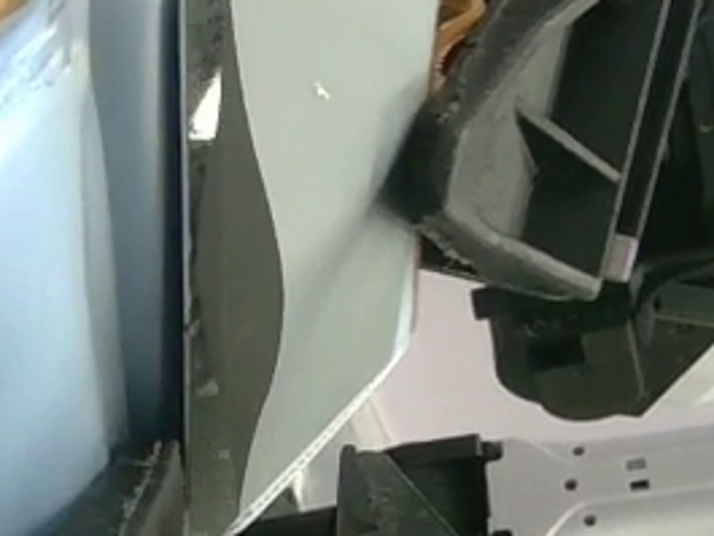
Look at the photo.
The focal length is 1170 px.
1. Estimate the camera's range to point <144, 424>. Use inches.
5.2
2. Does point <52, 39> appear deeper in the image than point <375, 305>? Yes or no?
no
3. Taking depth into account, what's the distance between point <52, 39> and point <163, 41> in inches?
0.4
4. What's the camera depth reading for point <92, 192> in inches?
4.4
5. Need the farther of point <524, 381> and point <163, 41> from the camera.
point <524, 381>
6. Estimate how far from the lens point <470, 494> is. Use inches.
21.1
